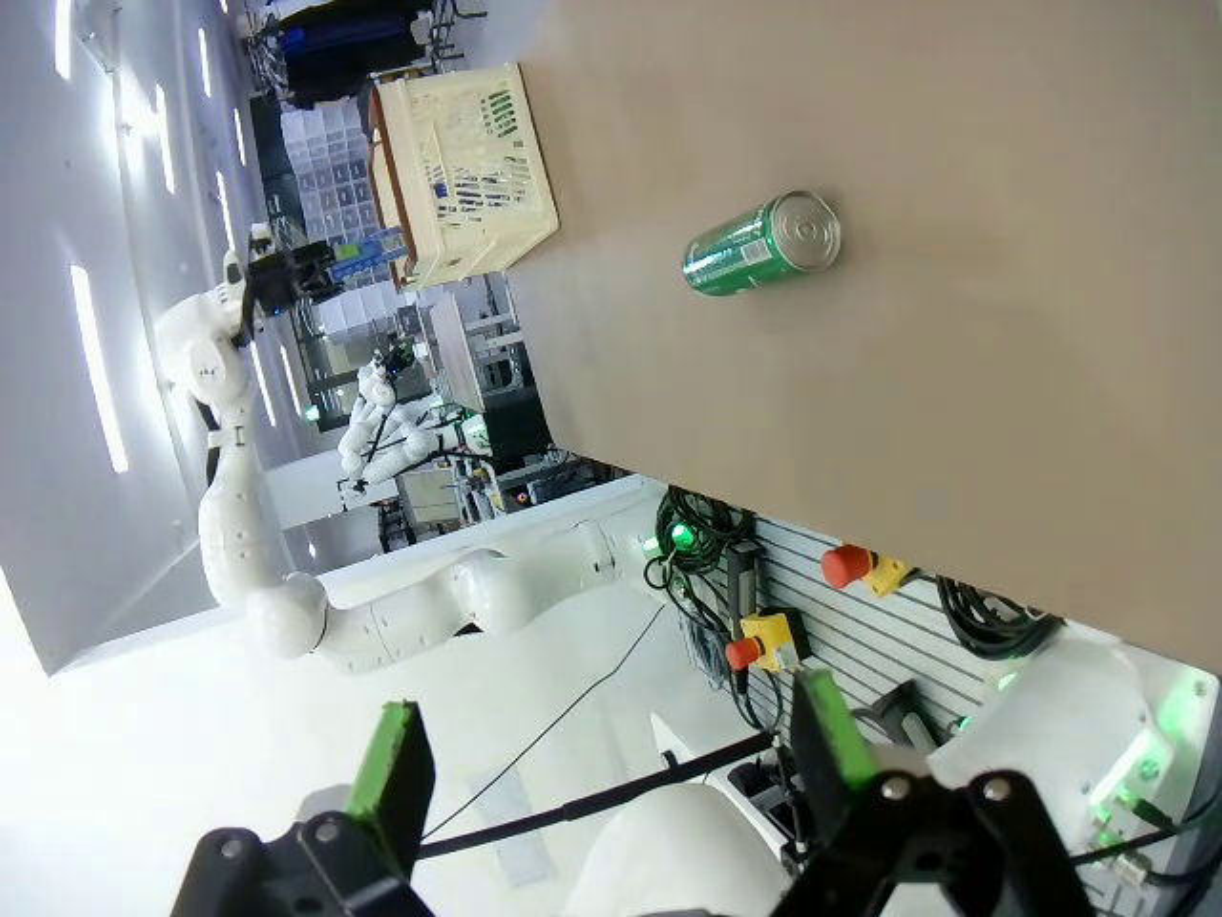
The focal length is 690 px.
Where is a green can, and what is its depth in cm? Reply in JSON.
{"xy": [764, 243], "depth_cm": 40.1}
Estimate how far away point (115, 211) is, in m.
2.992
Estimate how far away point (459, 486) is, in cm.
354.1
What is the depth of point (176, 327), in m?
0.885
